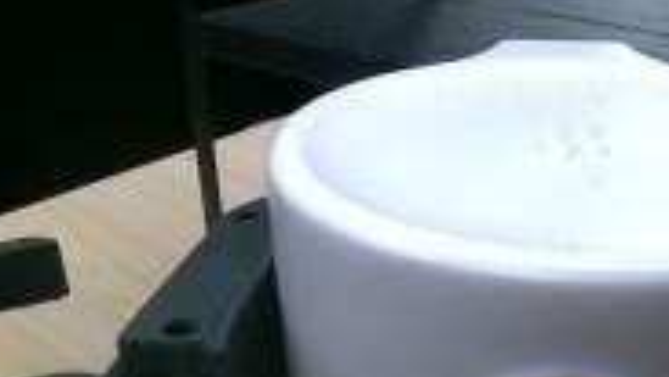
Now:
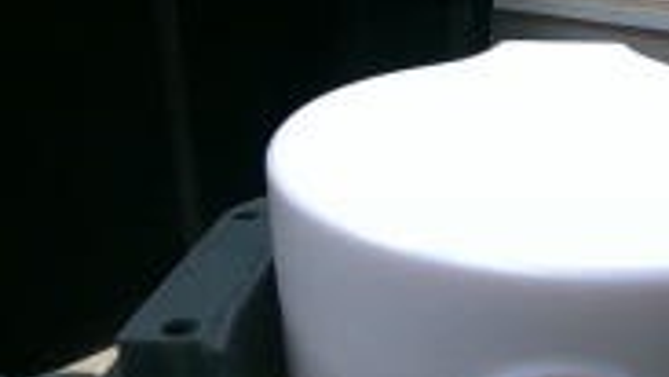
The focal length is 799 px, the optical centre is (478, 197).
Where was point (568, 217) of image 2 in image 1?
moved
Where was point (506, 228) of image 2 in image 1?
moved
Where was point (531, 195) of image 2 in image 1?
moved
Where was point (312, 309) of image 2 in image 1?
on the gripper
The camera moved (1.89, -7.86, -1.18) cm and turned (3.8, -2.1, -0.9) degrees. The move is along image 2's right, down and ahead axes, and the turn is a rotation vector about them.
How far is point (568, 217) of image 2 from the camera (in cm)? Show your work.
Same point in image 1: it moved, so can't triangulate
Depth by eye: about 6.5 cm
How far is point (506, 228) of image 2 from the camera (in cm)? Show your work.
Same point in image 1: it moved, so can't triangulate
Depth by eye: about 6.3 cm
